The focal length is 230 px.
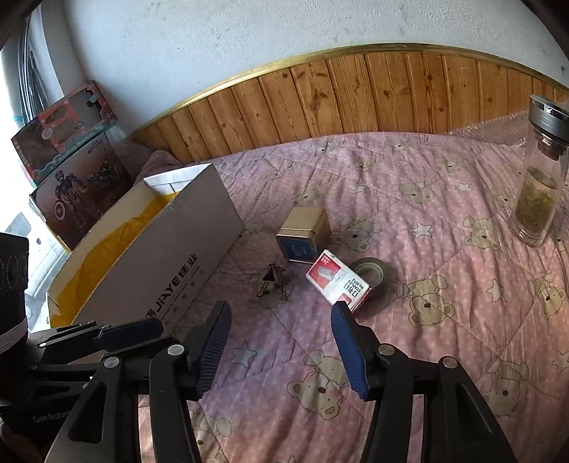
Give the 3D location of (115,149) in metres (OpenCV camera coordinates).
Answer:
(-0.743, -0.381, 0.765)

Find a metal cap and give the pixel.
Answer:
(551, 120)

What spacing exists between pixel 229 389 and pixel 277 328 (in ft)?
0.264

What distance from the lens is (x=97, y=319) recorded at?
0.159m

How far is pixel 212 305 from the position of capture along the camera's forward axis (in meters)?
0.265

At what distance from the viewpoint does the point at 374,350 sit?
75 mm

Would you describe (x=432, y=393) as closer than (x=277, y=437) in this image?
Yes

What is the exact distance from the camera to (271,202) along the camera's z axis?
0.396 m

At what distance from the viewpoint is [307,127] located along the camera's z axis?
22.08 inches

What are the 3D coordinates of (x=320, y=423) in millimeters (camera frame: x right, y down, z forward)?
(30, 153, 134)

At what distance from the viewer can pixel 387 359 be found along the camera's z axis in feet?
0.223

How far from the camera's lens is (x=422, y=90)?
0.376 meters

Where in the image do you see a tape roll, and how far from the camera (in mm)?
(372, 271), 228 mm

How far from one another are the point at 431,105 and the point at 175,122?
2.555 ft

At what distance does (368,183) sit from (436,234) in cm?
15.2

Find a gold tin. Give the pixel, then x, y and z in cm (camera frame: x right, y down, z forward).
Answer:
[305, 234], at (2.2, 0.3, 24.5)

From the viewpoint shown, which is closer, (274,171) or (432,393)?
(432,393)

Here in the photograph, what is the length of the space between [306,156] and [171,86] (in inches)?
20.71

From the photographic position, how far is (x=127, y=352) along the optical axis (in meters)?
0.095

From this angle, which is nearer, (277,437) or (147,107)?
(277,437)
